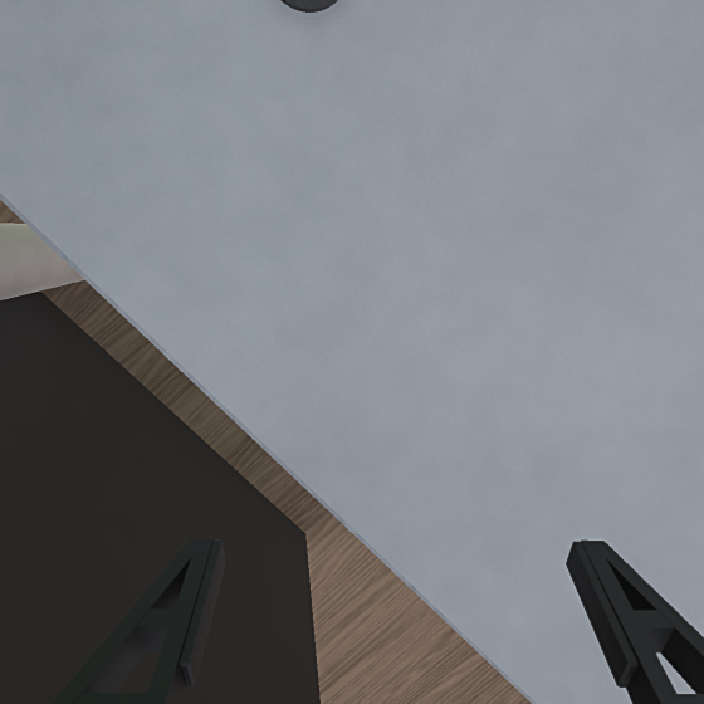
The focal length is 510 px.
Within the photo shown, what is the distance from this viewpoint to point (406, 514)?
0.179 meters

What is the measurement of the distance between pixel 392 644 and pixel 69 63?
1207mm

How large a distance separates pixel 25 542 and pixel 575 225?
0.521 meters

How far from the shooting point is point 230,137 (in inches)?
5.68

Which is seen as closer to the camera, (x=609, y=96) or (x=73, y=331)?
(x=609, y=96)

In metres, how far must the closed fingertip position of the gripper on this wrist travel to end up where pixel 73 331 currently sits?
0.875

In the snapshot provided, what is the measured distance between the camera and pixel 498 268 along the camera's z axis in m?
0.163

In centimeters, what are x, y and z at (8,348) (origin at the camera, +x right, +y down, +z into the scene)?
(-44.1, -0.4, 66.0)

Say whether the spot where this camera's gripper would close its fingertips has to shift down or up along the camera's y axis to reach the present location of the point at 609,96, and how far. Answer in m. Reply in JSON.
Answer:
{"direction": "up", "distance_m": 0.118}

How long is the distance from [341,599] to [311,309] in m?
1.043

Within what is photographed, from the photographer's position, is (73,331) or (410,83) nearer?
(410,83)

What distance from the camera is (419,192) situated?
6.09 inches

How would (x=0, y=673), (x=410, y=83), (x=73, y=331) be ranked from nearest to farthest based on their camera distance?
(x=410, y=83) < (x=0, y=673) < (x=73, y=331)

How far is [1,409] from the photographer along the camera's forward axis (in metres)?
0.568

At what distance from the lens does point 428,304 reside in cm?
16.3

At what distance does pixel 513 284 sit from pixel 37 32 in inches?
5.90

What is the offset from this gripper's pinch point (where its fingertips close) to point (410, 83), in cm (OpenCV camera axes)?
(0.8, -11.7, 4.4)

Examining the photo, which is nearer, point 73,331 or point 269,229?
point 269,229

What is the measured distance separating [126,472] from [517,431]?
0.622 metres

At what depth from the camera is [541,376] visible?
174 millimetres

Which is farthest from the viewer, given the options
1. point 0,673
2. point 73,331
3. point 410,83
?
point 73,331

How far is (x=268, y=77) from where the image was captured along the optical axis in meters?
0.142

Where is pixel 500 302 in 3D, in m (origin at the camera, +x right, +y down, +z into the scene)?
(0.048, -0.016, 0.166)

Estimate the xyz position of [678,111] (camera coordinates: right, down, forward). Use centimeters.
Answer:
(10.1, -7.5, 16.0)

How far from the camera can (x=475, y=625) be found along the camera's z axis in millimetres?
193

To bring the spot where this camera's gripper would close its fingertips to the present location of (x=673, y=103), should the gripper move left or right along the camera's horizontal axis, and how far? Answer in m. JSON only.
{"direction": "right", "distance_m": 0.090}
